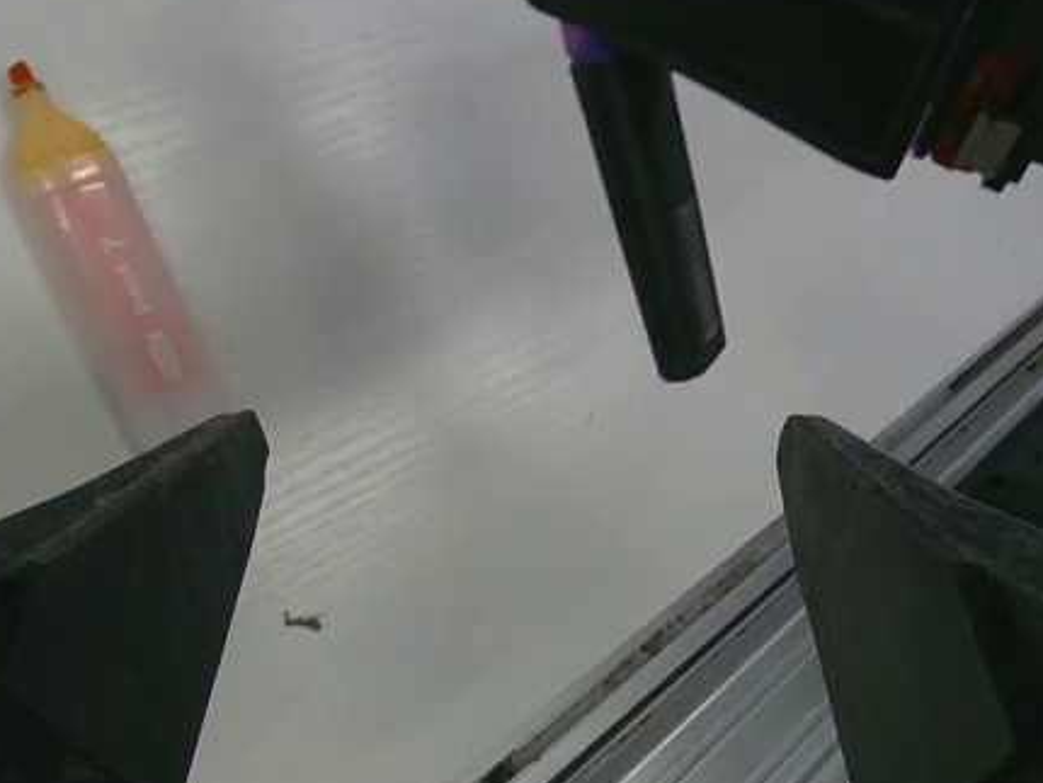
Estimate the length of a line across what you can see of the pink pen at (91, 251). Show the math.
True size ≈ 2.6 cm
Edges: (47, 273), (146, 226)
Size in the image = √((146 − 47)² + (273 − 226)²) = 110 px
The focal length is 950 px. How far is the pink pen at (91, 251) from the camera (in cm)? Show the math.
Distance from the camera = focal length × true size ÷ size in the image = 950 × 2.6 ÷ 110 = 22.5 cm
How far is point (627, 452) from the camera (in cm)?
33.4
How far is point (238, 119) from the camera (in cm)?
25.9
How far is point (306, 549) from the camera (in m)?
0.265
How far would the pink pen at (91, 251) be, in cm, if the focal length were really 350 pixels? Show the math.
Distance from the camera = focal length × true size ÷ size in the image = 350 × 2.6 ÷ 110 = 8.3 cm
